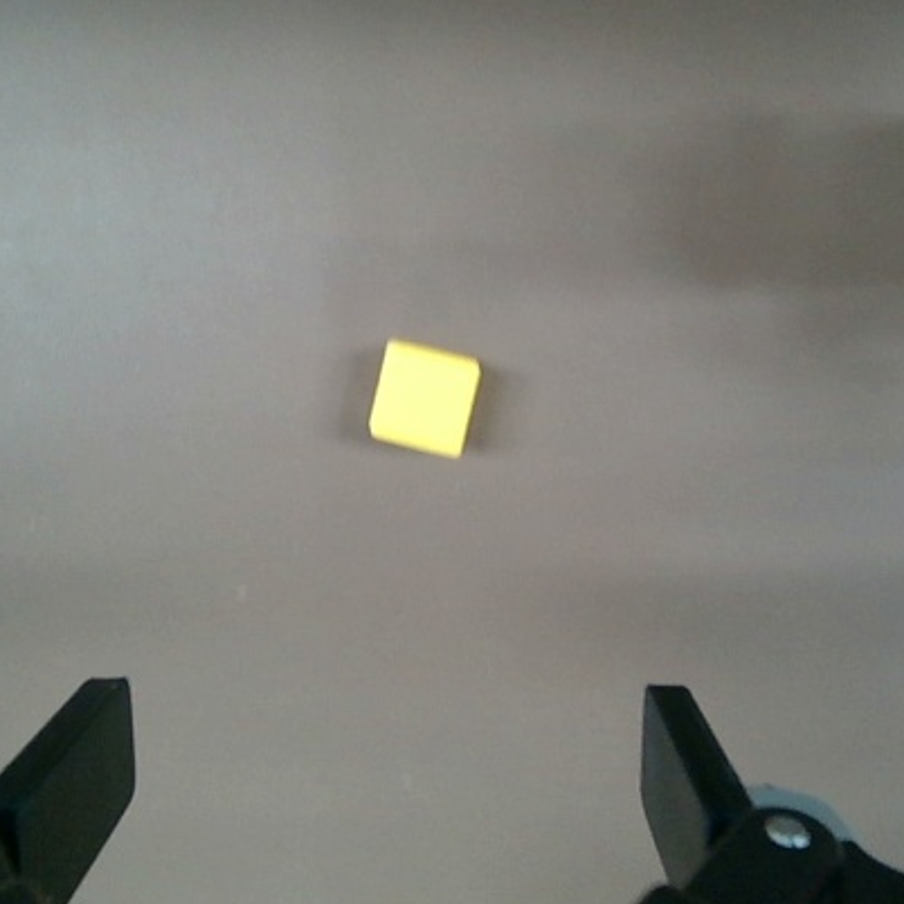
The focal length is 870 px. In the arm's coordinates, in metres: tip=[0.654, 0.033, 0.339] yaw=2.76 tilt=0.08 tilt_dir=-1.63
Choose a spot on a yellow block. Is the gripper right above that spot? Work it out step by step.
Yellow block: pixel (426, 396)
Where the gripper would land: (444, 467)
Gap right in the image: about -0.008 m
Gap up in the image: about 0.044 m
Image right, in the arm's axes = (cos(yaw), sin(yaw)) = (cos(2.76), sin(2.76)) = (-0.928, 0.372)
Image up, in the arm's axes = (-sin(yaw), cos(yaw)) = (-0.372, -0.928)
Move = gap right * image right + gap up * image up = -0.008 * (-0.928, 0.372) + 0.044 * (-0.372, -0.928) = (-0.009, -0.044) m
Goal = tip + move = (0.654, 0.033) + (-0.009, -0.044) = (0.645, -0.011) m
Distance to move = sqrt((-0.009)^2 + (-0.044)^2) = 0.045 m
Lined up (within 0.02 m)? 0.045 >= 0.02, so no
